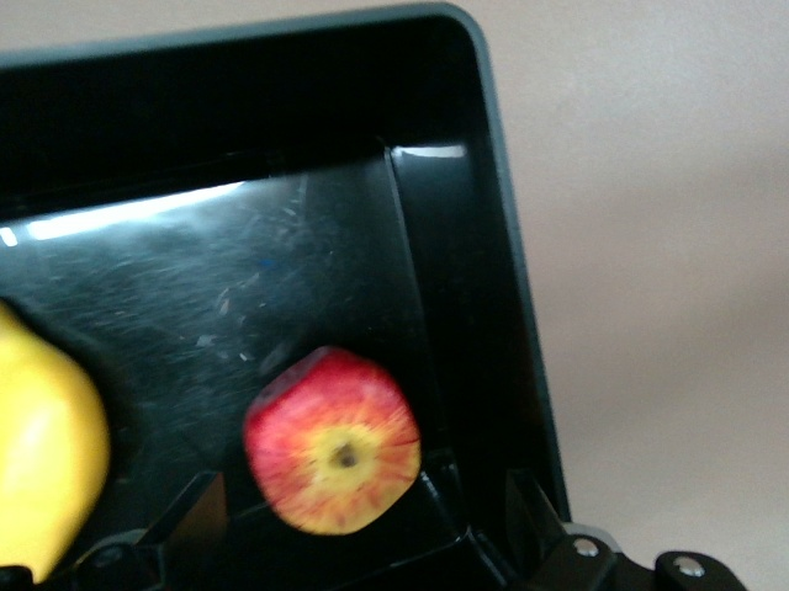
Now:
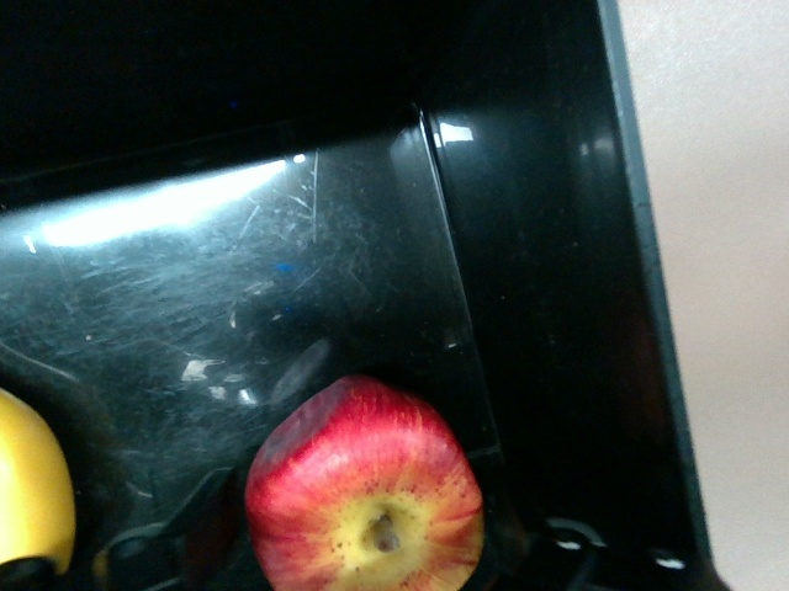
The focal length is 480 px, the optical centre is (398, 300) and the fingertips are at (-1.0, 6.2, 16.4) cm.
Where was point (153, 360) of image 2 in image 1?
[170, 331]
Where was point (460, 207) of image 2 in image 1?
[413, 221]
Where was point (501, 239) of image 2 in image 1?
[439, 246]
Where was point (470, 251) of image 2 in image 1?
[420, 254]
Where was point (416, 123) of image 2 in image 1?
[381, 154]
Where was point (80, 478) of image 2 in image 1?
[112, 422]
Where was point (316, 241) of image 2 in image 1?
[301, 243]
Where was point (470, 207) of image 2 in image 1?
[420, 221]
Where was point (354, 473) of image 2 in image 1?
[325, 408]
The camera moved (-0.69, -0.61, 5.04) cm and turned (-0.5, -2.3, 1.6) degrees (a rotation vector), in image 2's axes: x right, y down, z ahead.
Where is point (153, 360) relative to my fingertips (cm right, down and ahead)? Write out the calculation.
Match in image 1: (170, 331)
Lens distortion: small
Corrected for the turn = (170, 331) rotated by (0.5, 2.3, -1.6) degrees = (194, 332)
Parallax in x = 194 - 153 = 41 px
Pixels from centre = 194 - 398 = -204 px
Depth = (focal length · move right - pixels from centre · move ahead) / parallax = (480 · (-0.69) - (-204) · 5.04) / 41 = (-331.2 - (-1028.16)) / 41 = 696.96 / 41 = 17.0 cm
Right of the camera = (x - centre x) · depth / focal length = (153 - 398) · 17.0 / 480 = -8.7 cm
Down from the camera = (y - centre y) · depth / focal length = (360 - 300) · 17.0 / 480 = 2.1 cm
From the fingertips = (right, down, depth) - fingertips = (-8.7, 2.1, 17.0) - (-1.0, 6.2, 16.4) = (-7.7, -4.1, 0.6) cm
Is that point where the fingertips would close? no
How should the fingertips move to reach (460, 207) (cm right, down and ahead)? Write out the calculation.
Match in image 1: (413, 221)
Lens distortion: small
Corrected for the turn = (413, 221) rotated by (0.5, 2.3, -1.6) degrees = (430, 216)
Parallax in x = 430 - 460 = -30 px
Pixels from centre = 430 - 398 = 32 px
Depth = (focal length · move right - pixels from centre · move ahead) / parallax = (480 · (-0.69) - 32 · 5.04) / (-30) = (-331.2 - 161.28) / (-30) = -492.48 / (-30) = 16.4 cm
Right of the camera = (x - centre x) · depth / focal length = (460 - 398) · 16.4 / 480 = 2.1 cm
Down from the camera = (y - centre y) · depth / focal length = (207 - 300) · 16.4 / 480 = -3.2 cm
From the fingertips = (right, down, depth) - fingertips = (2.1, -3.2, 16.4) - (-1.0, 6.2, 16.4) = (3.1, -9.4, 0.0) cm
Is that point where the fingertips would close? no
